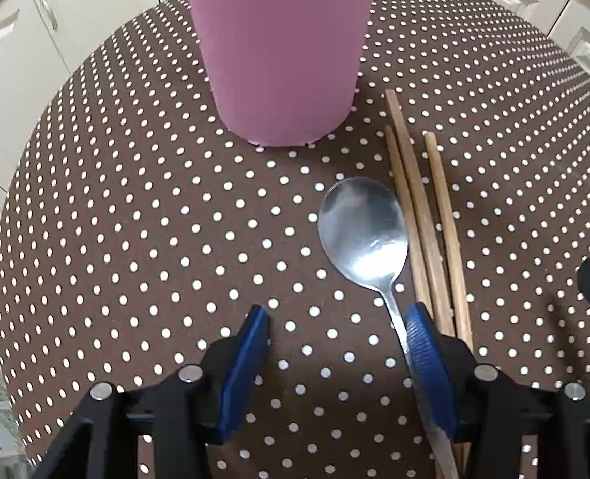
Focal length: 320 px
Question: Which of pixel (373, 337) or pixel (331, 122) is the shorter distance from the camera?
Answer: Pixel (373, 337)

Question: Length of the straight line joining pixel (387, 397) and pixel (331, 122)?
Answer: Around 13.1 cm

Question: What's the camera depth reading for pixel (64, 204)?
Answer: Around 14.9 cm

Question: How far away does pixel (565, 349) sit from the point where this was shot?
Answer: Around 11.3 cm

Question: between pixel (100, 151) and pixel (192, 247) which is further from camera
Answer: Pixel (100, 151)

